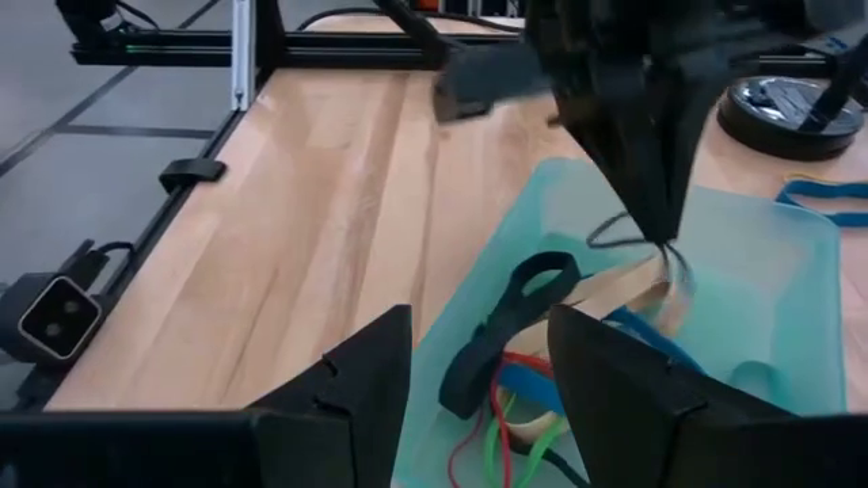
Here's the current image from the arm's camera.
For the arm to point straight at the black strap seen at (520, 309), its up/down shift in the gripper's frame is 8 centimetres down.
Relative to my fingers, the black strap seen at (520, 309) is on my right.
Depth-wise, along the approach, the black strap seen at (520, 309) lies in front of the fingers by 16 centimetres.
